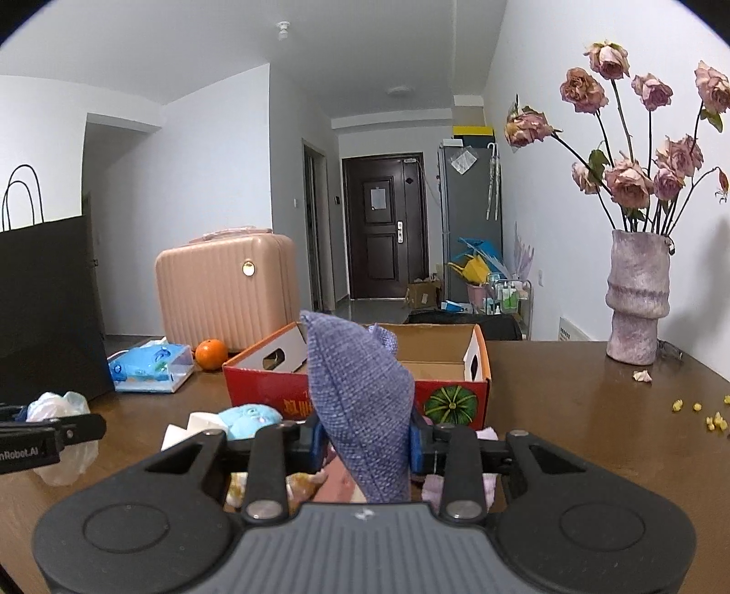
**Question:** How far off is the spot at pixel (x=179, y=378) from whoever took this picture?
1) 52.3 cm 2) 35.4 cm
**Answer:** 1

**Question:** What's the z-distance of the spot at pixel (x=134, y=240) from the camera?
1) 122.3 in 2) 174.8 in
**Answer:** 1

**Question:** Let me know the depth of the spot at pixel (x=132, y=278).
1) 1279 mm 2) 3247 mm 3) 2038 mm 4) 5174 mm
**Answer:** 2

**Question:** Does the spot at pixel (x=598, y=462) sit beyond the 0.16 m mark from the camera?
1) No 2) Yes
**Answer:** 2

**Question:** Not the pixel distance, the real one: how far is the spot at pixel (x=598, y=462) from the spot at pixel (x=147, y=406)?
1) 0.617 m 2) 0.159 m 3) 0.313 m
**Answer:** 1

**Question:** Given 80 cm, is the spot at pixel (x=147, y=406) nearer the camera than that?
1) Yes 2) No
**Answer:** 1

